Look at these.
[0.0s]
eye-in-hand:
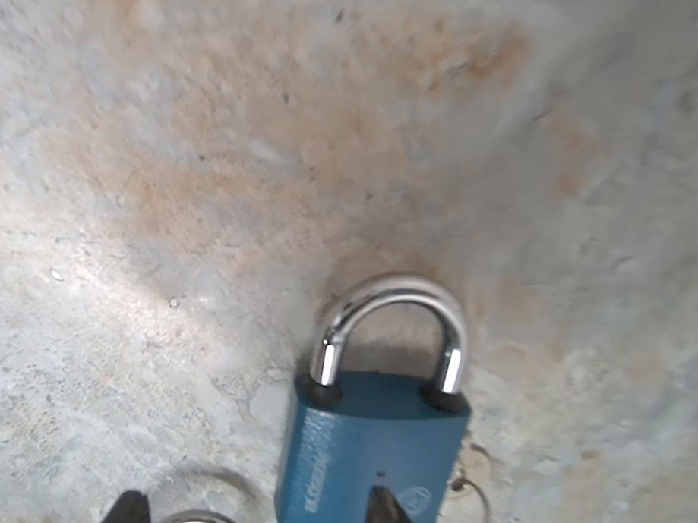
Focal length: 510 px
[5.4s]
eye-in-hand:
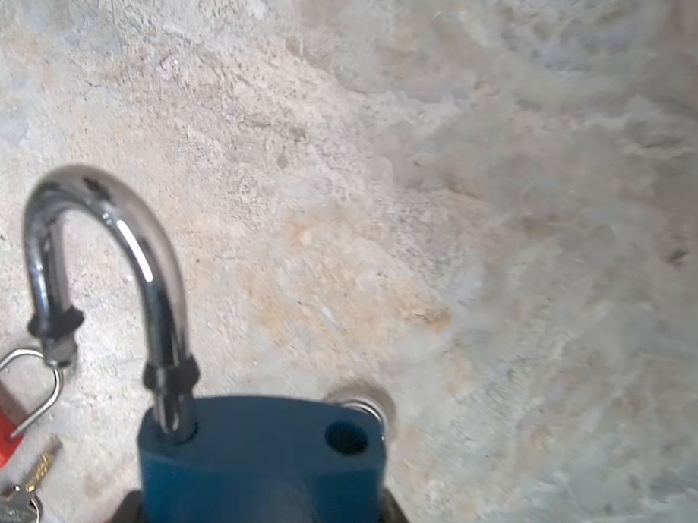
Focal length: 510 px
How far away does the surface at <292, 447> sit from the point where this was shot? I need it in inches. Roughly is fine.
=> Somewhere near 3 in.
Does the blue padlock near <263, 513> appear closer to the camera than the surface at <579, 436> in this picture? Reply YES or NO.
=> YES
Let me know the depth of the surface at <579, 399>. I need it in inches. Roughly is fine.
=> Somewhere near 11 in.
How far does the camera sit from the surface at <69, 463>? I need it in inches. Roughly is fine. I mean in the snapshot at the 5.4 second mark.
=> Approximately 9 in.
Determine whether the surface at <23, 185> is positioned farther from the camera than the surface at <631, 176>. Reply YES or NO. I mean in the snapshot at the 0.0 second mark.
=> NO
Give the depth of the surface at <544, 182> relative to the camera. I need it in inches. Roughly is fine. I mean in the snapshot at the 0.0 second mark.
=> It's about 5 in away.
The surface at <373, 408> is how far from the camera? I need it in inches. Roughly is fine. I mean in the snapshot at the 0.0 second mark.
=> It's 5 in away.
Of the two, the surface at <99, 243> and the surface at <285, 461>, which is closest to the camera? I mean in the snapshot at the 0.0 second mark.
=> The surface at <99, 243> is nearer the lens.
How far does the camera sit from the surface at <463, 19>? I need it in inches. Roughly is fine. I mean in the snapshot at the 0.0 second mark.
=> About 4 in.
